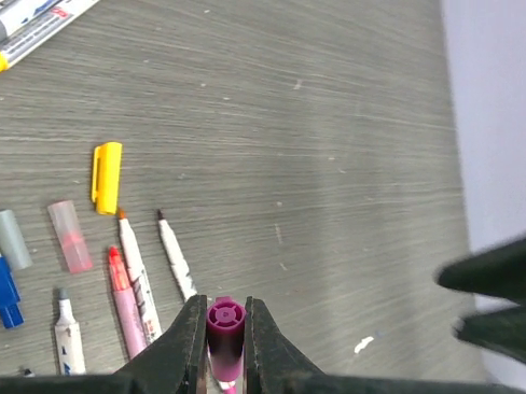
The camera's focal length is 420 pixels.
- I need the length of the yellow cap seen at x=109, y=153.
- roughly 1.6 inches
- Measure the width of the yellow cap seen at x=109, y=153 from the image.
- roughly 0.6 inches
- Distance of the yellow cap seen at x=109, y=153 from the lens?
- roughly 9.5 inches
